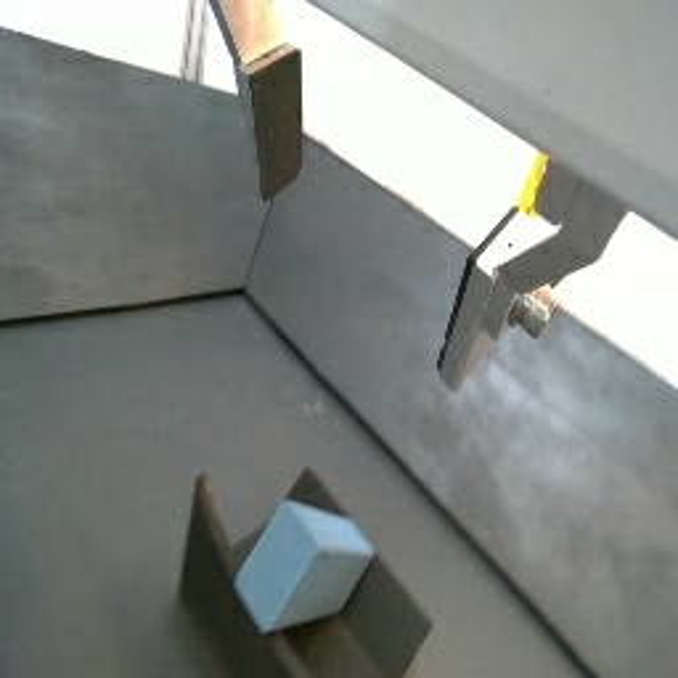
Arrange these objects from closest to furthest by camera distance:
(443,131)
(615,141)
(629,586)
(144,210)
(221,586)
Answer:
(615,141), (221,586), (629,586), (144,210), (443,131)

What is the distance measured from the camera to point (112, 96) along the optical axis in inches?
17.49

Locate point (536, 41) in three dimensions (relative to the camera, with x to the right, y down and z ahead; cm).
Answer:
(3.2, -3.5, 6.4)

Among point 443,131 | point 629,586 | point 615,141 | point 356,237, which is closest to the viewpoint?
point 615,141

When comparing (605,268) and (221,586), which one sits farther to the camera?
(605,268)

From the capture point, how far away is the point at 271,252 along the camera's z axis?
55.4cm

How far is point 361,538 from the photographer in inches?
10.81

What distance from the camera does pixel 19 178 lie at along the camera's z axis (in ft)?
1.24

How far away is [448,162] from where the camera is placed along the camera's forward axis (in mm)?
593

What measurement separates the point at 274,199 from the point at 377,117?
20.4 cm

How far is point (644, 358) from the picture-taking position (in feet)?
1.34

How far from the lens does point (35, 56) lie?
15.60 inches

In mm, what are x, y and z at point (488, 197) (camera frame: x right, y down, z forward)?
(214, -148, 561)

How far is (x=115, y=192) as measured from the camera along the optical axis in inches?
17.19

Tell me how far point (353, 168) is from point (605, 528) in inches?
16.73

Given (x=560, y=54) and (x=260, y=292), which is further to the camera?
(x=260, y=292)

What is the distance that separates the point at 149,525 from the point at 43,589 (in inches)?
2.50

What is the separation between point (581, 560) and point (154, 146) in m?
0.53

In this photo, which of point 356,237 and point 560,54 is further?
point 356,237

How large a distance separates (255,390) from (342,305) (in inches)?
5.27

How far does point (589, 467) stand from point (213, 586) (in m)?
0.32

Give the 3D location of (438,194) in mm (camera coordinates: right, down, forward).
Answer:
(156, -161, 603)

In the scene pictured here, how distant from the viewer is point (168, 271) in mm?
472
